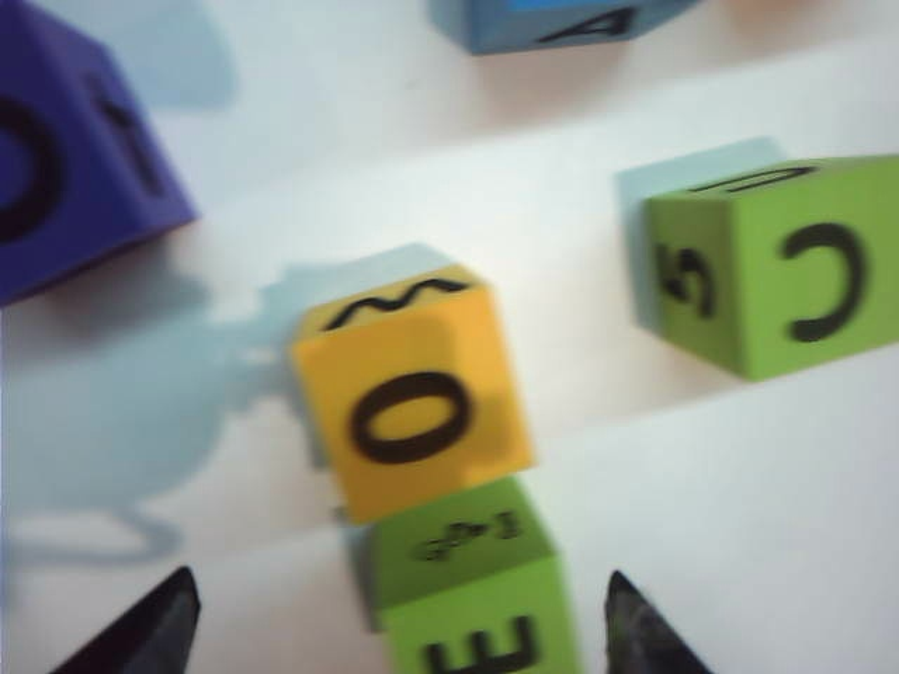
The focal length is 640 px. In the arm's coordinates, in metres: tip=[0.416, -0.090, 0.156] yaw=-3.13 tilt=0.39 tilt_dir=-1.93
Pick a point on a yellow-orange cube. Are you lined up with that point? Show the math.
Yellow-orange cube: at (413, 402)
Spot straight below the gripper: (385, 452)
Gap right in the image ≈ 0.006 m
Gap up in the image ≈ 0.013 m
Image right, in the arm's axes = (cos(yaw), sin(yaw)) = (cos(-3.13), sin(-3.13)) = (-1.000, -0.012)
Image up, in the arm's axes = (-sin(yaw), cos(yaw)) = (0.012, -1.000)
Move = gap right × image right + gap up × image up = 0.006 × (-1.000, -0.012) + 0.013 × (0.012, -1.000) = (-0.006, -0.013) m
Goal = tip + move = (0.416, -0.090) + (-0.006, -0.013) = (0.410, -0.103) m
Length of the move = √((-0.006)² + (-0.013)²) = 0.014 m
Lined up (within 0.02 m)? 0.014 < 0.02, so yes
